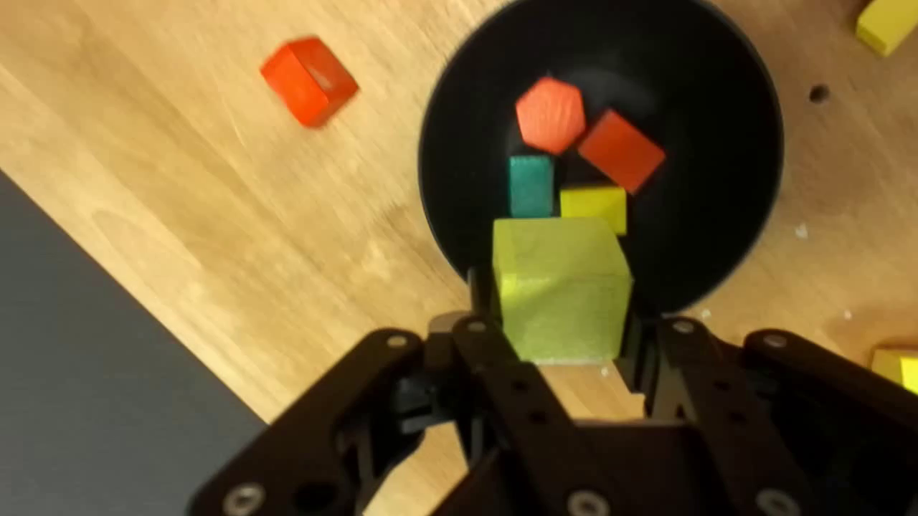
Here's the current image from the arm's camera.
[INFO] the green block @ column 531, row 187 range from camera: 29.4 cm
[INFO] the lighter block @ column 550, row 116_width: 3.9 cm
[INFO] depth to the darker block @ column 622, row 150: 27.2 cm
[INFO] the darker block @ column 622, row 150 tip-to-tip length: 4.0 cm
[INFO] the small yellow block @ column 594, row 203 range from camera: 29.0 cm
